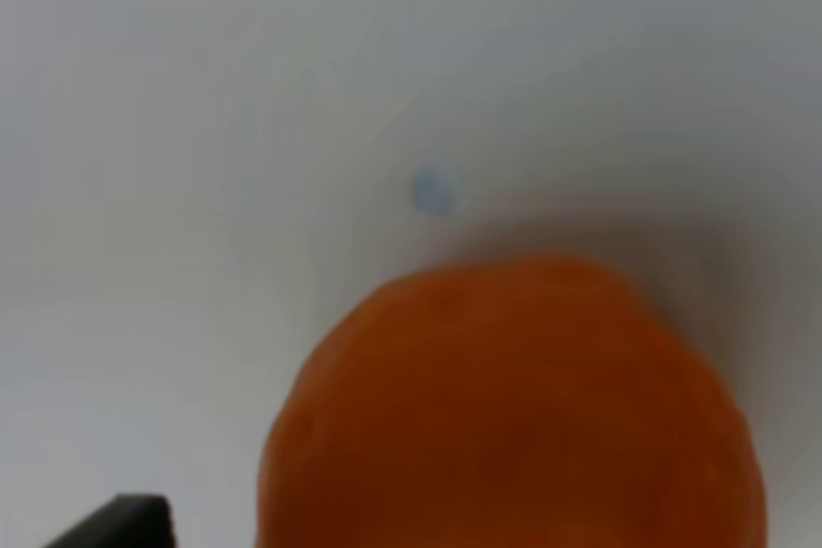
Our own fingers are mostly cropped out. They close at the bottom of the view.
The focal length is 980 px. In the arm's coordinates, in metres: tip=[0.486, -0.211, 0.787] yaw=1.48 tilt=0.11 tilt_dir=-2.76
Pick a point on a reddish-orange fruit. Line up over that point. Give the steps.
Reddish-orange fruit: at (510, 483)
Where the gripper would land: (558, 539)
Offset right in the image ≈ -0.006 m
Offset up in the image ≈ 0.007 m
Image right, in the arm's axes = (cos(yaw), sin(yaw)) = (cos(1.48), sin(1.48)) = (0.091, 0.996)
Image up, in the arm's axes = (-sin(yaw), cos(yaw)) = (-0.996, 0.091)
Move = offset right × image right + offset up × image up = -0.006 × (0.091, 0.996) + 0.007 × (-0.996, 0.091) = (-0.008, -0.005) m
New position = tip + move = (0.486, -0.211) + (-0.008, -0.005) = (0.478, -0.216) m
Length of the move = √((-0.008)² + (-0.005)²) = 0.009 m
Lined up already (within 0.02 m)? 0.009 < 0.02, so yes
